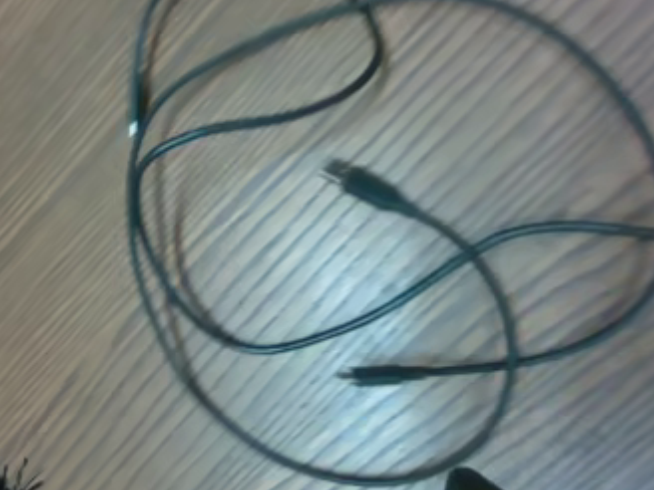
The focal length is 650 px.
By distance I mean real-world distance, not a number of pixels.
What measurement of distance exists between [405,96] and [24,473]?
0.309m

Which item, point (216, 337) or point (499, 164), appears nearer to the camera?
point (499, 164)

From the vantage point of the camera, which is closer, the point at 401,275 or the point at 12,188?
the point at 401,275

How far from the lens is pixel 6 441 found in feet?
1.219

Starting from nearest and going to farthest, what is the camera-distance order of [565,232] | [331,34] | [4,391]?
[565,232] → [331,34] → [4,391]

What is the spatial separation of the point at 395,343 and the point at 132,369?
0.148 metres

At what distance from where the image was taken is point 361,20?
0.341 m

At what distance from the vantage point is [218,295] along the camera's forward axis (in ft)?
1.144

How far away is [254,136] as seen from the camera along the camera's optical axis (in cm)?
35.0

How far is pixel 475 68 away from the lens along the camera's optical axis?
1.078 ft

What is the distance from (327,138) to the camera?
341 mm

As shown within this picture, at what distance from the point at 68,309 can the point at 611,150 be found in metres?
0.297

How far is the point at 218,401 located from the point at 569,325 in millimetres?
178

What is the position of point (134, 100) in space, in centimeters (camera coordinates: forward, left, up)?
(36.4, 11.1, 8.4)

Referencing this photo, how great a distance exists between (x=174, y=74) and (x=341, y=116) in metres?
0.100

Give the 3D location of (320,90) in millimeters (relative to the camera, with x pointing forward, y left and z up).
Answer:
(344, 5, 81)

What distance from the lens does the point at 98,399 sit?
36.0 centimetres

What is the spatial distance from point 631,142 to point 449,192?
0.080m

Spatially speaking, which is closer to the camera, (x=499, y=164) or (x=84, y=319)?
(x=499, y=164)

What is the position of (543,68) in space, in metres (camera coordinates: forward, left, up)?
(0.322, -0.100, 0.083)

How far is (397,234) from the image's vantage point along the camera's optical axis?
13.05 inches

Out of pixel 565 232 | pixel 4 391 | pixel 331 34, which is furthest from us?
pixel 4 391

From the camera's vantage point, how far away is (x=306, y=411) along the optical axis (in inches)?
13.22
